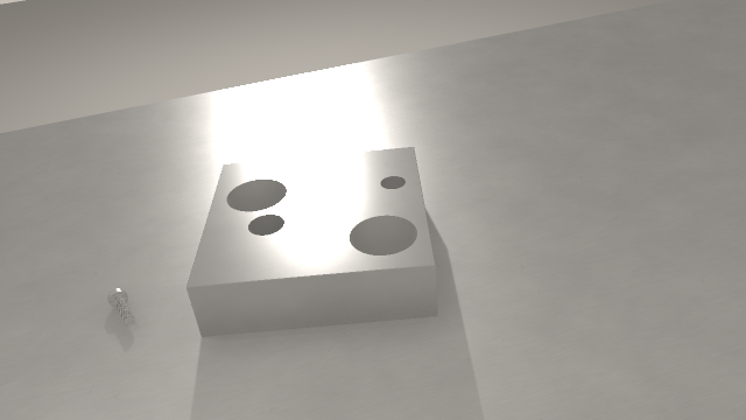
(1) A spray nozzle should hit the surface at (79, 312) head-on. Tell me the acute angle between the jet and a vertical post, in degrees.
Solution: 0
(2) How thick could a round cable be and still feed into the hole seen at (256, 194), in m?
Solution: 0.052
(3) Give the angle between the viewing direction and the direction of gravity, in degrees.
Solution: 57
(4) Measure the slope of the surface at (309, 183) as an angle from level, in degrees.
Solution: 0
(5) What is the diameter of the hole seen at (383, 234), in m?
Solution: 0.052
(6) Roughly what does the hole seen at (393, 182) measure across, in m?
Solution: 0.021
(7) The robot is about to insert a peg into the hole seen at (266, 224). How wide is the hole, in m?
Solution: 0.029
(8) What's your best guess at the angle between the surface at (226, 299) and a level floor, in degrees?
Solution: 90
